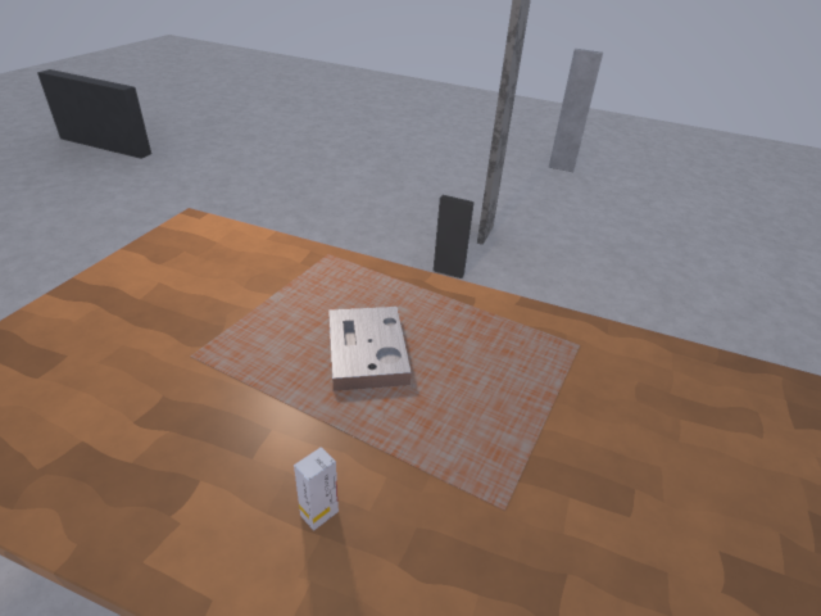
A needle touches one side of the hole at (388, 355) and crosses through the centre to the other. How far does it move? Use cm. 3.8 cm
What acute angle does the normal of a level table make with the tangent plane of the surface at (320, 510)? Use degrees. 0 degrees
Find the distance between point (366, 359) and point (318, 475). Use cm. 25.2 cm
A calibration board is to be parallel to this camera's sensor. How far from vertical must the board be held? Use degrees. 37 degrees
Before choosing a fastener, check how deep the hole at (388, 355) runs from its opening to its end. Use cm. 1.0 cm
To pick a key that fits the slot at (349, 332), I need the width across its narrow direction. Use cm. 1.8 cm
